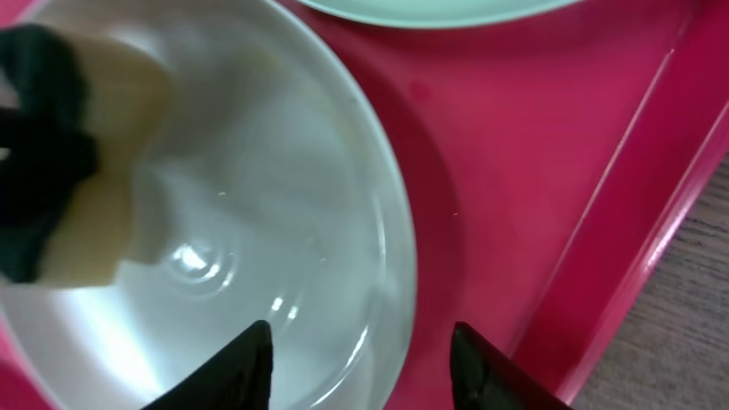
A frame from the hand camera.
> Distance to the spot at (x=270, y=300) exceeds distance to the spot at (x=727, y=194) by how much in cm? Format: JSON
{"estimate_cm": 3.8}
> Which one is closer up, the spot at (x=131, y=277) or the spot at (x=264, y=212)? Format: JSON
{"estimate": "spot at (x=264, y=212)"}
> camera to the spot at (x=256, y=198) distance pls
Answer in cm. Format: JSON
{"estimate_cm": 12.9}
